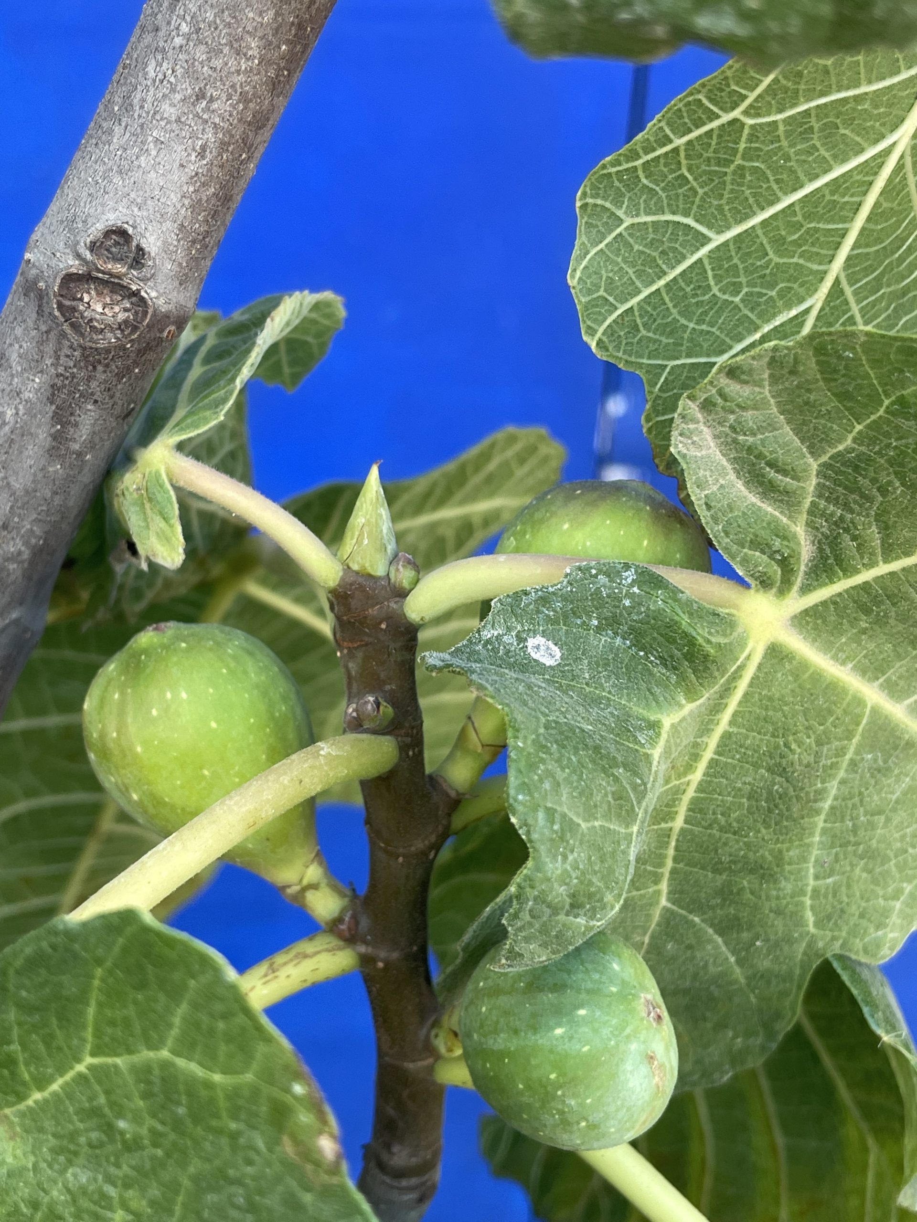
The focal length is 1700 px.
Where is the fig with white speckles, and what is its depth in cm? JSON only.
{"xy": [201, 733], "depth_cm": 27.2}
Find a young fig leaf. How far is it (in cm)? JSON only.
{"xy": [369, 531], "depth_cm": 27.2}
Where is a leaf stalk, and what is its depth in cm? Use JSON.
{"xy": [241, 820], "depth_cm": 25.1}
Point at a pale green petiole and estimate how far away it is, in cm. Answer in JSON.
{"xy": [537, 572], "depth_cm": 26.3}
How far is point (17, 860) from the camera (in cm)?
38.7
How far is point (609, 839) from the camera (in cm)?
22.8
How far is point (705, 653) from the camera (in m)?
0.256
